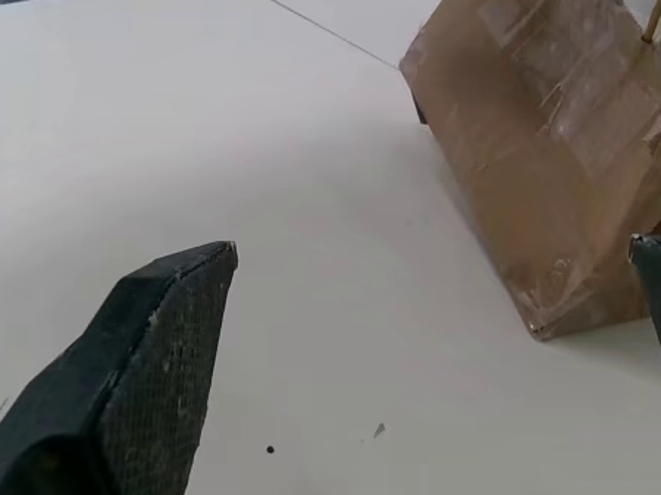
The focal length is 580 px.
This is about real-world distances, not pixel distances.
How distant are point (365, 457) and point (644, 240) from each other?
152mm

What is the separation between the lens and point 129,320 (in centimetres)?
7.2

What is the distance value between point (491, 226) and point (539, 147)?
47 mm

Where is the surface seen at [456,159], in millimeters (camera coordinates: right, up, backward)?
(69, 48, -312)

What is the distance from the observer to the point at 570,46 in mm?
254

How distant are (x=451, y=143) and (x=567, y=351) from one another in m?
0.127

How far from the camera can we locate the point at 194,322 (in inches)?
3.35

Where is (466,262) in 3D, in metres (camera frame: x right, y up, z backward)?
(0.073, -0.008, -0.308)

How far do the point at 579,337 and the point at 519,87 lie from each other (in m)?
0.126

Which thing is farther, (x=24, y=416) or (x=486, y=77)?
(x=486, y=77)

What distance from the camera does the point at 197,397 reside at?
3.41 inches

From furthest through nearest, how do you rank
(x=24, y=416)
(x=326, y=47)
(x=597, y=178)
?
(x=326, y=47)
(x=597, y=178)
(x=24, y=416)

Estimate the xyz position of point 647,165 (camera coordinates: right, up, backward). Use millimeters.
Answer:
(109, 28, -190)

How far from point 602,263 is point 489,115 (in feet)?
0.360

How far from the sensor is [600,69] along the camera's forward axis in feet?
0.771

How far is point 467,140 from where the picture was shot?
1.004 feet

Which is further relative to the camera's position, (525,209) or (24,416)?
(525,209)

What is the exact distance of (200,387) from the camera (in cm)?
8.8

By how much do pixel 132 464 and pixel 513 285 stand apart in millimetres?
237

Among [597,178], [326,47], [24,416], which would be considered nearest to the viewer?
[24,416]

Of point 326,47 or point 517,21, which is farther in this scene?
point 326,47

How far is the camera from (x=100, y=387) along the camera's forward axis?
63mm

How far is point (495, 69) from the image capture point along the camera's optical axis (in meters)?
0.296
